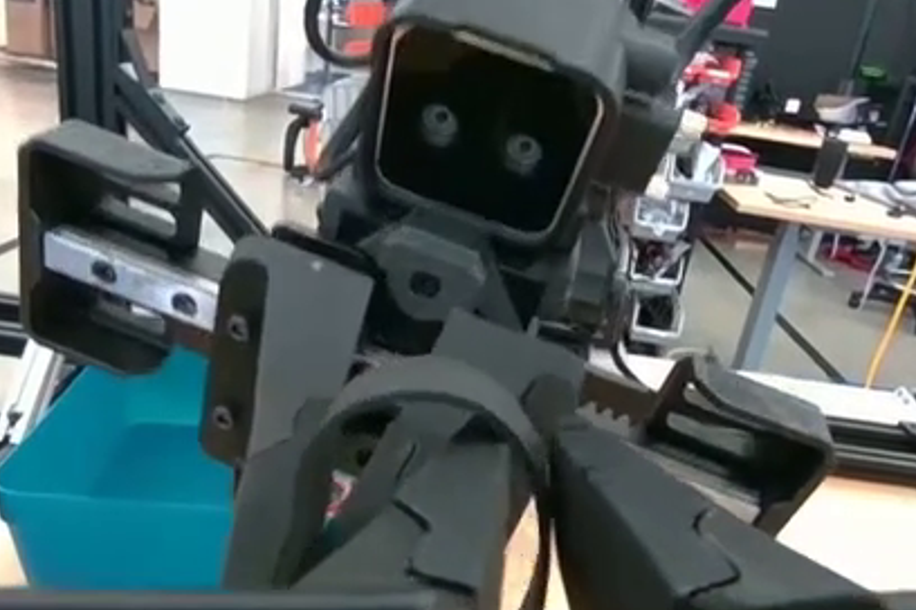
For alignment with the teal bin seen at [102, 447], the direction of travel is left.
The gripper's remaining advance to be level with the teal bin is 30 cm.
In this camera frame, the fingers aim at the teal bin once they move down.
